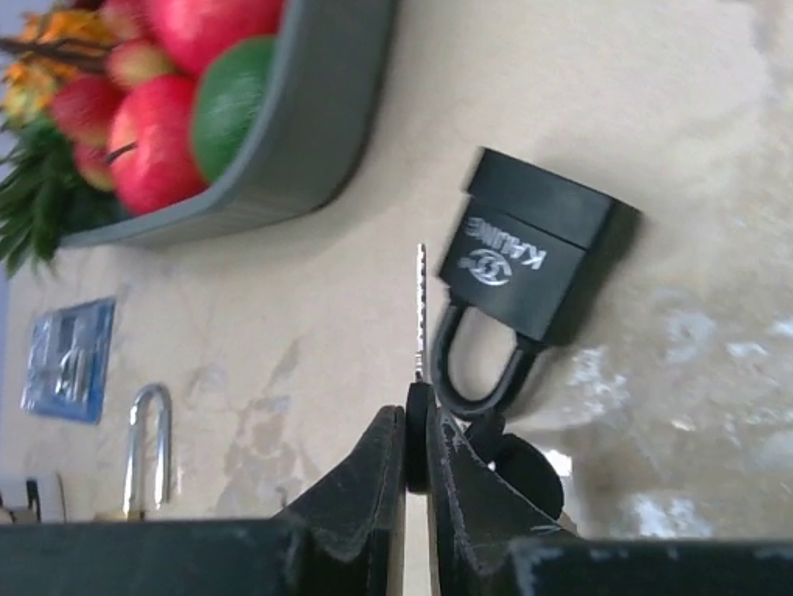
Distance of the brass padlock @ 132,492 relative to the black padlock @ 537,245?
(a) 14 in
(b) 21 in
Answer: (a) 14 in
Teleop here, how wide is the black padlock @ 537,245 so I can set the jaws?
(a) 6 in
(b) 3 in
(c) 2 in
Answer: (c) 2 in
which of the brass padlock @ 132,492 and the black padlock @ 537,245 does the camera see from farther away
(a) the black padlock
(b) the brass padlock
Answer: (b) the brass padlock
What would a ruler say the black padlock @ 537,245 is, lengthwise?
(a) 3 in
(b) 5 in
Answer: (a) 3 in
